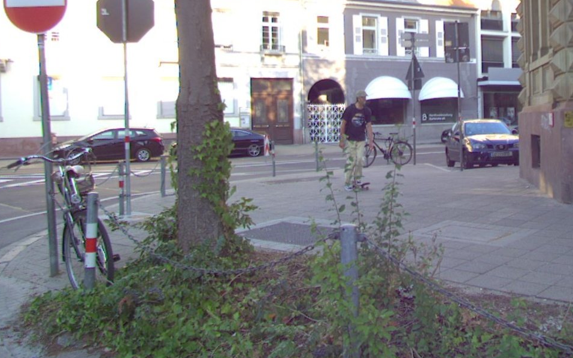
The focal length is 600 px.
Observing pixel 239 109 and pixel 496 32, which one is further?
pixel 496 32

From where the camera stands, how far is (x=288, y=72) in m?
33.4

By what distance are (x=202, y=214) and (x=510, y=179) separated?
228 inches

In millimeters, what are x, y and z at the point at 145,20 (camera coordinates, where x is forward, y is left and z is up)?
(9446, 2134, 2399)

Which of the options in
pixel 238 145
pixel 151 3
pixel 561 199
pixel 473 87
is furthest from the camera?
pixel 473 87

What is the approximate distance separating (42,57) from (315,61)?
13619 mm

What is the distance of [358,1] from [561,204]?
2852cm

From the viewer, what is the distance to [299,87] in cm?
3360

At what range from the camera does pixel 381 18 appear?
3509cm

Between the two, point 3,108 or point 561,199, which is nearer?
point 561,199

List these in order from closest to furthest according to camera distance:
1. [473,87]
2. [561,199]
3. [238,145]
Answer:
[238,145], [561,199], [473,87]

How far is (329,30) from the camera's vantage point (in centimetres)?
3455

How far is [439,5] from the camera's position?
119 ft

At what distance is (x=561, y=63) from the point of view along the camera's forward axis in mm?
7218

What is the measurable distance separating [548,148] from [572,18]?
1993 millimetres

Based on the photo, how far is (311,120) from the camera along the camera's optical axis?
34.3 meters

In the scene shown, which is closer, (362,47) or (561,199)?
(561,199)

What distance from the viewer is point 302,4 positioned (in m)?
33.0

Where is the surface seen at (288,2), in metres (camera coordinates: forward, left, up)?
(32.97, -0.13, 9.59)

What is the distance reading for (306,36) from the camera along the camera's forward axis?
33.5 metres

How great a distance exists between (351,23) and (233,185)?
3117cm

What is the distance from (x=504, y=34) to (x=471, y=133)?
24.4m

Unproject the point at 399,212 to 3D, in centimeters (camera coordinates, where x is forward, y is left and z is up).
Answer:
(773, -148, -42)
